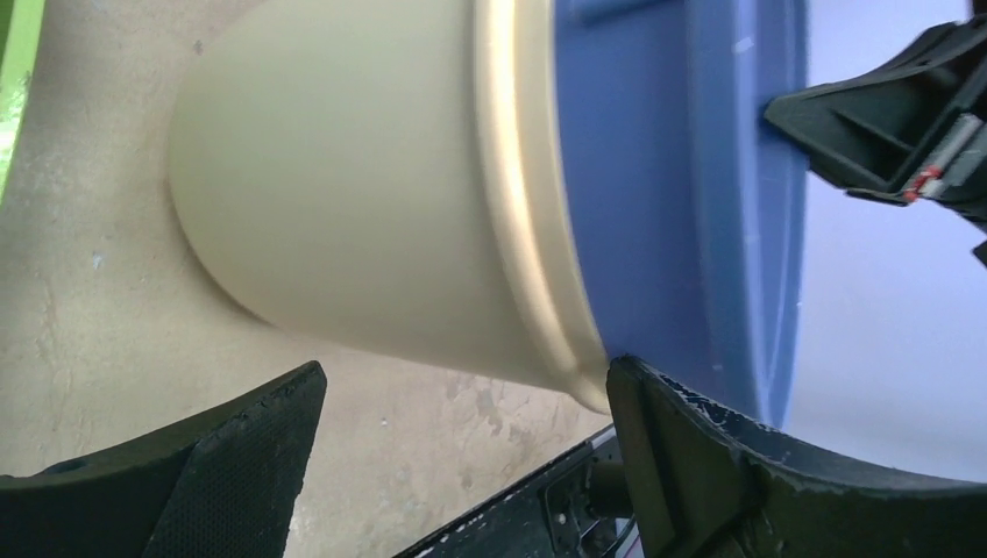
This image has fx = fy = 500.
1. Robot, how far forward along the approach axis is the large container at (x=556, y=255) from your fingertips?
0.5 centimeters or so.
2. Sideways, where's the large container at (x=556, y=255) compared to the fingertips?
It's 2.1 centimeters right.
